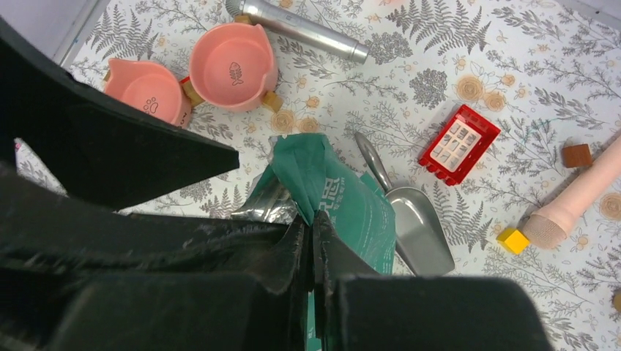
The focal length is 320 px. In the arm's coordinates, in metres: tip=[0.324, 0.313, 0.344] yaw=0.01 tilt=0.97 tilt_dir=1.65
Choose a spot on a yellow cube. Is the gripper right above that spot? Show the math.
Yellow cube: at (512, 239)
Going straight down, the gripper lands at: (337, 211)
Gap right in the picture ≈ 0.242 m
Gap up in the picture ≈ -0.040 m
Picture right, in the arm's axes = (cos(yaw), sin(yaw)) = (cos(0.01), sin(0.01)) = (1.000, 0.010)
Picture up, in the arm's axes = (-sin(yaw), cos(yaw)) = (-0.010, 1.000)
Move = gap right * picture right + gap up * picture up = 0.242 * (1.000, 0.010) + (-0.040) * (-0.010, 1.000) = (0.242, -0.038) m
New position = tip + move = (0.324, 0.313) + (0.242, -0.038) = (0.566, 0.275) m
Distance to move = sqrt(0.242^2 + (-0.038)^2) = 0.245 m
Lined up (within 0.02 m)? 0.245 >= 0.02, so no
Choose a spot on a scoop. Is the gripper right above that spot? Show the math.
Scoop: at (423, 251)
Going straight down, the gripper lands at: (337, 211)
Gap right in the picture ≈ 0.125 m
Gap up in the picture ≈ -0.060 m
Picture right, in the arm's axes = (cos(yaw), sin(yaw)) = (cos(0.01), sin(0.01)) = (1.000, 0.010)
Picture up, in the arm's axes = (-sin(yaw), cos(yaw)) = (-0.010, 1.000)
Move = gap right * picture right + gap up * picture up = 0.125 * (1.000, 0.010) + (-0.060) * (-0.010, 1.000) = (0.126, -0.059) m
New position = tip + move = (0.324, 0.313) + (0.126, -0.059) = (0.450, 0.254) m
Distance to move = sqrt(0.126^2 + (-0.059)^2) = 0.139 m
Lined up (within 0.02 m)? 0.139 >= 0.02, so no
